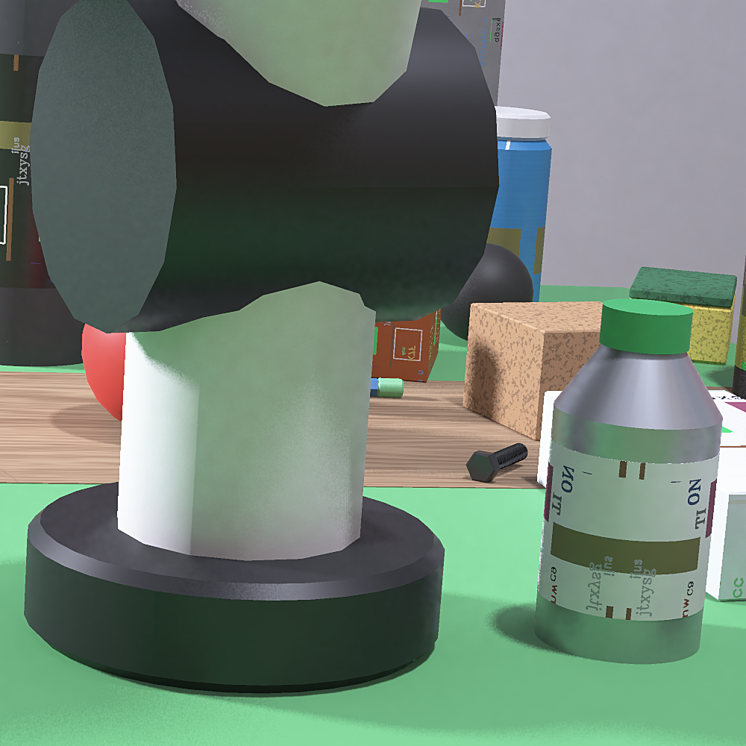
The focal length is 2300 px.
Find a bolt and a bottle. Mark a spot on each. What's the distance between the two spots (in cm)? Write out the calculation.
Bolt: pixel (494, 462), depth ≈ 98.2 cm
Bottle: pixel (630, 494), depth ≈ 74.7 cm
Offset in the image plane ≈ 3.2 cm
Depth offset = 98.2 - 74.7 = 23.5 cm
Distance = √(offset in the image plane² + depth offset²) = √(3.2² + 23.5²) = 23.7 cm
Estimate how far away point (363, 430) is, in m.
0.746
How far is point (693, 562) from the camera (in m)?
0.760
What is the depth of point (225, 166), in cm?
67.1
